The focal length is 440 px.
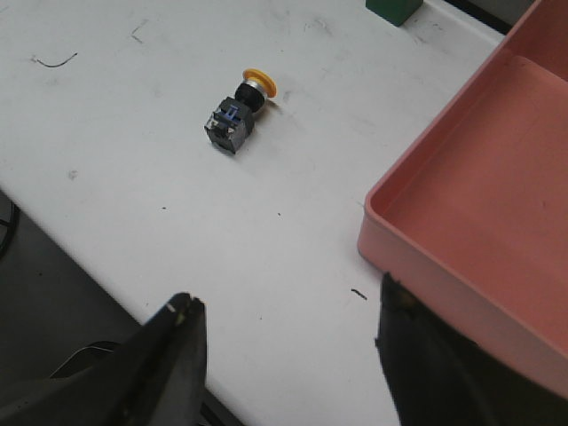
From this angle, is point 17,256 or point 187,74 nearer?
point 187,74

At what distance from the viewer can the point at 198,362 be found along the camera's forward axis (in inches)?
4.19

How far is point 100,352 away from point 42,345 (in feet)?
0.680

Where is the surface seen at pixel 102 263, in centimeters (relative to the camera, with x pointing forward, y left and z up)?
(38.4, 15.6, -5.3)

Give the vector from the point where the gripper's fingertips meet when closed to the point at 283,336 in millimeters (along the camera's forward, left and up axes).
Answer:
(245, 1, -79)

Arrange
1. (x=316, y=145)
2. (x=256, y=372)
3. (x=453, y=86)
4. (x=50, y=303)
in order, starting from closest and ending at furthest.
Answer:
(x=256, y=372)
(x=316, y=145)
(x=453, y=86)
(x=50, y=303)

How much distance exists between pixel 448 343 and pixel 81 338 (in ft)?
3.667

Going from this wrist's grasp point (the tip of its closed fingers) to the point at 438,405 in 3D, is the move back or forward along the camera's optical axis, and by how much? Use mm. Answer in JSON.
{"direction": "back", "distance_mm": 41}

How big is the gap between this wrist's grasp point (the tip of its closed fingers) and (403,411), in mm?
34

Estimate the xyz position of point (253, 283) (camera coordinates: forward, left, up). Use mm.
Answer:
(379, 24, -70)

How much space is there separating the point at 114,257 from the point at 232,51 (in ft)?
0.827

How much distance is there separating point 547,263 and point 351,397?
207mm

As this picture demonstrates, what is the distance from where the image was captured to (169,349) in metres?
0.087

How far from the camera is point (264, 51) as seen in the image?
48.2 centimetres

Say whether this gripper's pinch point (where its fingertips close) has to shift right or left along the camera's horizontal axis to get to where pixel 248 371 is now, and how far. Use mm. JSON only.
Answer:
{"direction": "left", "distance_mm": 30}

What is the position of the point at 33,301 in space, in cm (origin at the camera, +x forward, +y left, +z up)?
(107.2, 60.3, -24.0)

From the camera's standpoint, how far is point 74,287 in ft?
3.572

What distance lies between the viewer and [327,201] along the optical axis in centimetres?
41.2

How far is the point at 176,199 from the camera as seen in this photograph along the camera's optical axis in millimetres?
409

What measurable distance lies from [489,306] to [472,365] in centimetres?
23.0

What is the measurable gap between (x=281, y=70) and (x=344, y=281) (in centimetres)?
23.6

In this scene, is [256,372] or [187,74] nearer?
[256,372]

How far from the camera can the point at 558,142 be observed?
1.424ft

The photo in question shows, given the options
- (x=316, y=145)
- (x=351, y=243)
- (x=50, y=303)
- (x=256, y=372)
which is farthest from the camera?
(x=50, y=303)

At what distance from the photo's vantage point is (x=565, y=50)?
0.439 metres

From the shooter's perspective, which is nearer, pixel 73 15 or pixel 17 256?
pixel 73 15

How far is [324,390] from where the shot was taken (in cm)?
34.6
